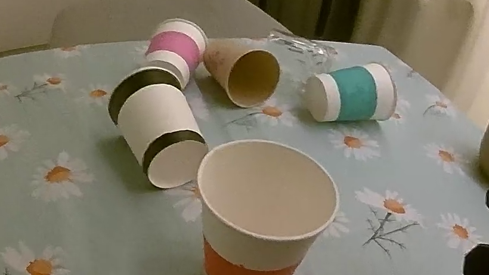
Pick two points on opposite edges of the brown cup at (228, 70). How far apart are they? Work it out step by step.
Real size ≈ 9.3 cm
Opposite edges: (203, 62), (276, 86)
Size in the image = sqrt((276 - 203)^2 + (86 - 62)^2) = 77 px
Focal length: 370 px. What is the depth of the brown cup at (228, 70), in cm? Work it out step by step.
Distance = focal length * real size / size in the image = 370 * 9.3 / 77 = 44.7 cm
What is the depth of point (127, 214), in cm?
28.1
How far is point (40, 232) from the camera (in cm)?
25.6
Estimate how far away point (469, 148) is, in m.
0.42
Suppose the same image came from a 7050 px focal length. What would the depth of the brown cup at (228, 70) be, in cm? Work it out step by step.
Distance = focal length * real size / size in the image = 7050 * 9.3 / 77 = 851.5 cm
